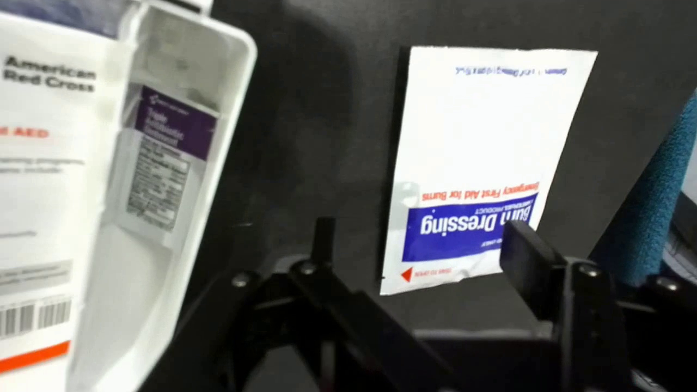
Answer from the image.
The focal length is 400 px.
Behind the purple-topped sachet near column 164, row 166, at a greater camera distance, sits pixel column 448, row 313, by 11.6 centimeters.
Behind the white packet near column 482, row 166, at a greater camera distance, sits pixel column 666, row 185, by 18.8 centimeters.
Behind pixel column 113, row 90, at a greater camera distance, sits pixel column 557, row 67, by 8.9 centimeters.
